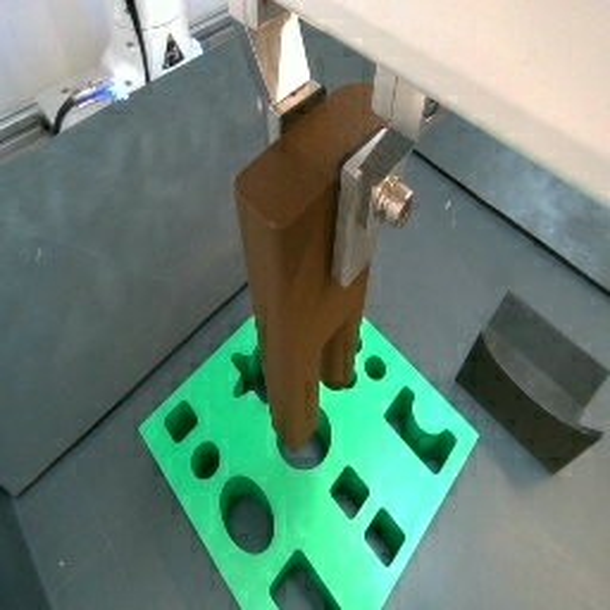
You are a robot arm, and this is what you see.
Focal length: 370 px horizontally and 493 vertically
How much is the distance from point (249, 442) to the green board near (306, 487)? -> approx. 6.1 cm
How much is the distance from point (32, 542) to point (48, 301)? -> approx. 17.3 cm
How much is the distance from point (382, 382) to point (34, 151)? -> approx. 37.9 cm
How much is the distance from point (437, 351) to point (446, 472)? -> approx. 14.0 cm
